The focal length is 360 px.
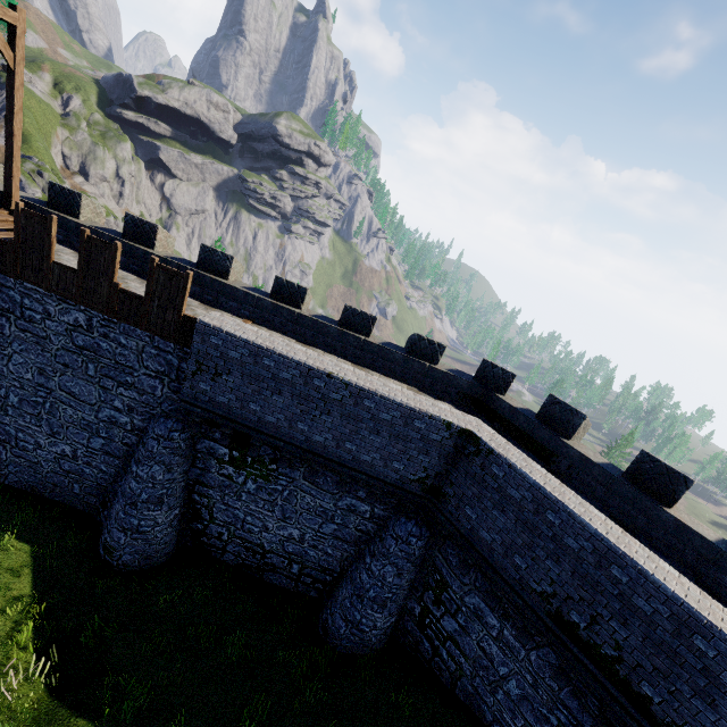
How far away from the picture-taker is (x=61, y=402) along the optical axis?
11961 mm

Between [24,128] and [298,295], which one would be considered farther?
[24,128]

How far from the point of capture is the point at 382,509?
11875 millimetres

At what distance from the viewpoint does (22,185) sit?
47.1 m

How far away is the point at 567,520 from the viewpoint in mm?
8203

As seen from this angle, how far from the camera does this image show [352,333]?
45.5 feet

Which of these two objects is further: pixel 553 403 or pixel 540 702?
pixel 553 403

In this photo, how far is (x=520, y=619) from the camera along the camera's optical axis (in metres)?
9.36

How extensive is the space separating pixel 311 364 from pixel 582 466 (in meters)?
9.12

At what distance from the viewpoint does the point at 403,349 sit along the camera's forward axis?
1452cm

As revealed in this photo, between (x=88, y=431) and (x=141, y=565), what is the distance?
477 centimetres

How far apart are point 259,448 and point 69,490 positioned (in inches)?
308

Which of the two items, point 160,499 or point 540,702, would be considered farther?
point 160,499

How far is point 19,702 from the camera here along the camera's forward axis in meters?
7.96

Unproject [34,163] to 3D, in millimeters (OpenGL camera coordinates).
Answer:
(-44980, 27423, -49719)

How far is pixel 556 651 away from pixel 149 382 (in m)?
13.2

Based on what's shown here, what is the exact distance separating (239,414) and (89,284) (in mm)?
5634

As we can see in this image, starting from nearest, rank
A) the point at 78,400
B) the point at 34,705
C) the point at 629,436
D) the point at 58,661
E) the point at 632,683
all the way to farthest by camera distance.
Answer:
the point at 632,683, the point at 34,705, the point at 58,661, the point at 78,400, the point at 629,436

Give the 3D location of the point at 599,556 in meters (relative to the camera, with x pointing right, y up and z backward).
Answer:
(5.01, -4.09, -7.73)

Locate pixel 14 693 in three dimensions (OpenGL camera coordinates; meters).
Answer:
(-7.65, -7.23, -7.96)

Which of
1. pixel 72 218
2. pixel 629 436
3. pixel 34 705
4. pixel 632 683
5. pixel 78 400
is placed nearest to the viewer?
pixel 632 683

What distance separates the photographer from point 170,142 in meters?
79.1

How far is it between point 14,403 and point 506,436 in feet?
55.7
